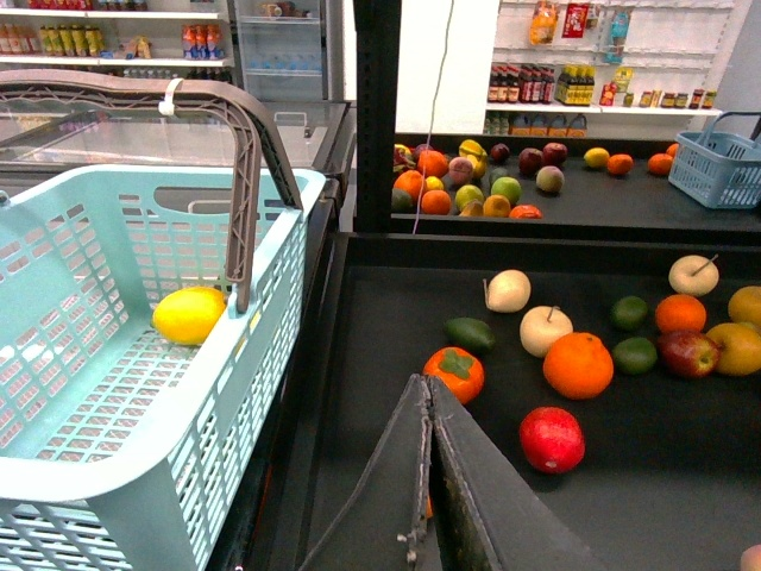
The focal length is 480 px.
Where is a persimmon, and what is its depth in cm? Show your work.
Position in the image: (454, 372)
Endpoints: (434, 353), (481, 390)
Apparent span = sqrt((481 - 434)^2 + (390 - 353)^2) = 60 px
Physical span ≈ 8.3 cm
Depth = focal length * physical span / apparent span = 480 * 8.3 / 60 = 66.4 cm
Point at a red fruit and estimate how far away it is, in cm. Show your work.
Position in the image: (552, 439)
Endpoints: (539, 407), (565, 472)
Apparent span = sqrt((565 - 539)^2 + (472 - 407)^2) = 70 px
Physical span ≈ 8.1 cm
Depth = focal length * physical span / apparent span = 480 * 8.1 / 70 = 55.5 cm
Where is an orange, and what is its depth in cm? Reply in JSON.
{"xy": [578, 364], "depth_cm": 67.2}
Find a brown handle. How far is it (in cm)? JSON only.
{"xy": [244, 179], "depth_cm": 26.4}
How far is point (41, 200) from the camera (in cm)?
44.4
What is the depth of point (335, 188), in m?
0.974
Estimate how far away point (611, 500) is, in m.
0.559
